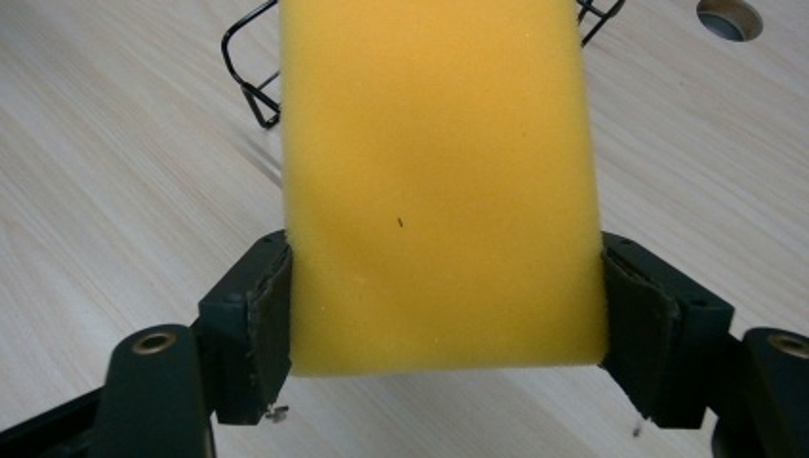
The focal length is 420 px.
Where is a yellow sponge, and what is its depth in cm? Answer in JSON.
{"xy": [439, 182], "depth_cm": 8.8}
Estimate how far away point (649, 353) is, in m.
0.073
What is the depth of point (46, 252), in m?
0.227
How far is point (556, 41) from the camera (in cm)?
9.1
